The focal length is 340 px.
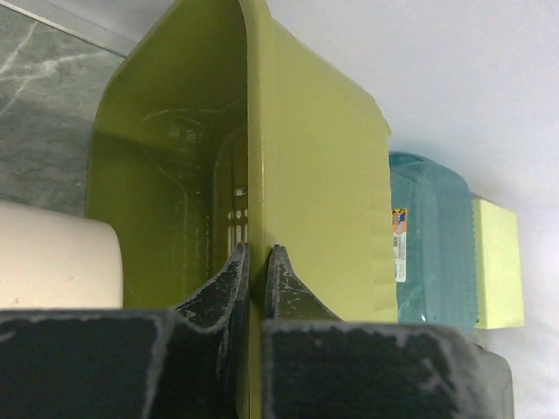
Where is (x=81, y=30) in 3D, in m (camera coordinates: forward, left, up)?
(0.366, 0.213, 0.197)

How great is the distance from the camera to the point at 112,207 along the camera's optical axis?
1.003ft

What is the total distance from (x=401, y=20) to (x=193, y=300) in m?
0.369

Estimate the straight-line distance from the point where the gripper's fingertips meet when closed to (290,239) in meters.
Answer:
0.012

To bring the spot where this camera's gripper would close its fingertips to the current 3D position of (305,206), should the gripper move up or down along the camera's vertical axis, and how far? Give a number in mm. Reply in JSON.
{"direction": "up", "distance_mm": 21}

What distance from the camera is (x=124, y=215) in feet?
1.018

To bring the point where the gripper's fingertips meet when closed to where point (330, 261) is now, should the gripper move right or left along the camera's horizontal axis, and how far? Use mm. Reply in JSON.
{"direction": "right", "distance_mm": 26}

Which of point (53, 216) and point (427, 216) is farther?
point (427, 216)

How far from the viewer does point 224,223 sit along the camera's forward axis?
33.5cm

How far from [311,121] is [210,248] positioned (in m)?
0.199

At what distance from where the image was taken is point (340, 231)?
187 mm

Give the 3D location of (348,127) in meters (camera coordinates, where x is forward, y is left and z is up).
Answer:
(0.204, -0.042, 0.050)

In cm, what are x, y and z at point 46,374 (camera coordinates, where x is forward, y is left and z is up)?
(3.1, 2.1, -1.5)

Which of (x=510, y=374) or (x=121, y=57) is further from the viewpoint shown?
(x=510, y=374)

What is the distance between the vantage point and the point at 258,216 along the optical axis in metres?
0.140

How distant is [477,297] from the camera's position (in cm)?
68.3

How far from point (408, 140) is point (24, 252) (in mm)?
585

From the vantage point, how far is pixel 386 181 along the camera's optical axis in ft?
0.744

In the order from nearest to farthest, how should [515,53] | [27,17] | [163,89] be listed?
[163,89], [27,17], [515,53]

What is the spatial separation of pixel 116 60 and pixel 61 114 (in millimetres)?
91

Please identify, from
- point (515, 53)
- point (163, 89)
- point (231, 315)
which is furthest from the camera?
point (515, 53)

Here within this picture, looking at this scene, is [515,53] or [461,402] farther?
[515,53]

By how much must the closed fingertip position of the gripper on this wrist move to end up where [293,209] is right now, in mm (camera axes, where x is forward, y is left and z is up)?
(14, -6, 20)

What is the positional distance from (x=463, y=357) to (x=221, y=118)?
307 mm

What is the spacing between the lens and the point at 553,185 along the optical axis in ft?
2.402

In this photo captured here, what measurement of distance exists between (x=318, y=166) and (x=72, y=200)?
28.1 cm

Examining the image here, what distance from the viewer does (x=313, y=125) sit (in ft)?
0.596
